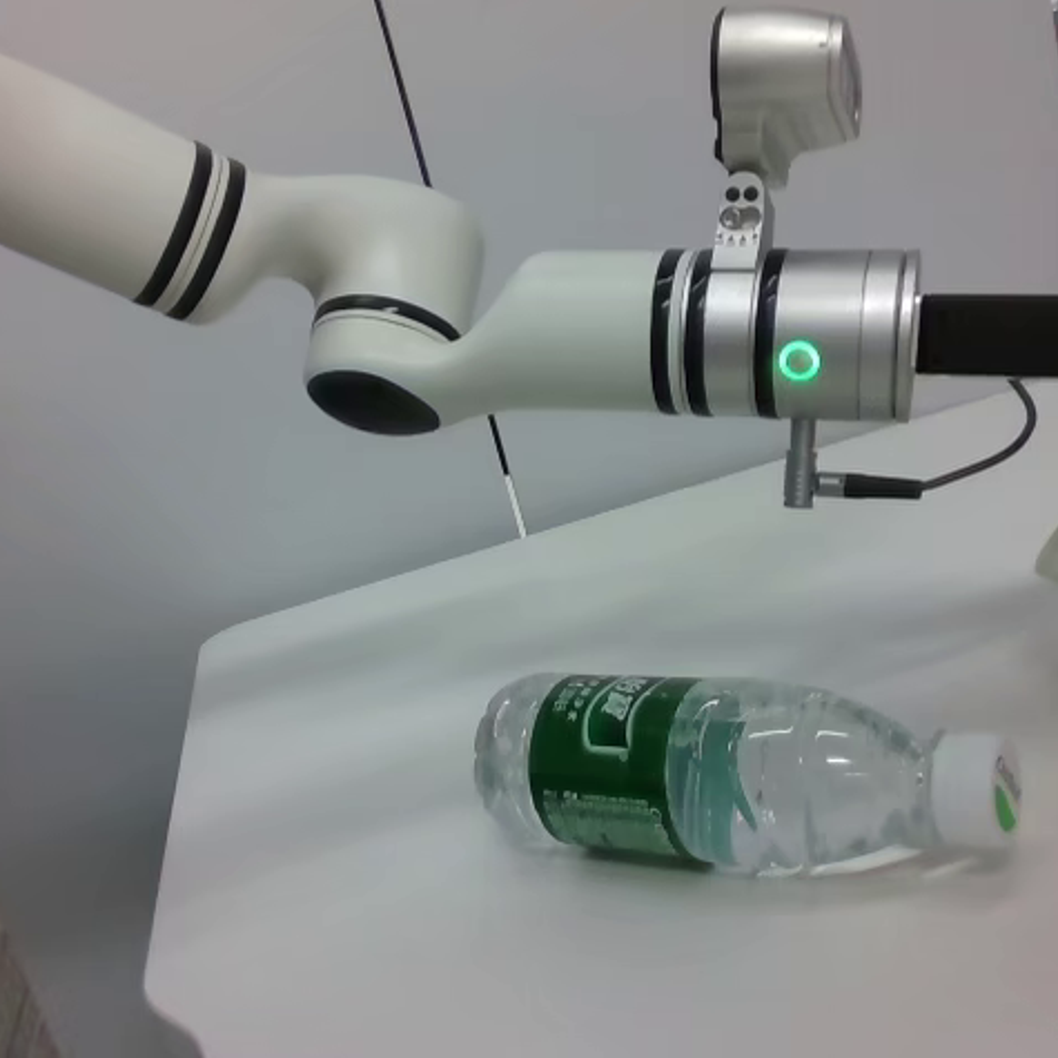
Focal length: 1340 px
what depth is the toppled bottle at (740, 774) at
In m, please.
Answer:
0.413 m
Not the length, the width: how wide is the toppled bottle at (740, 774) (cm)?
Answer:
6.1 cm
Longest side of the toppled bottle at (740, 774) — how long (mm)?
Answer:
180 mm
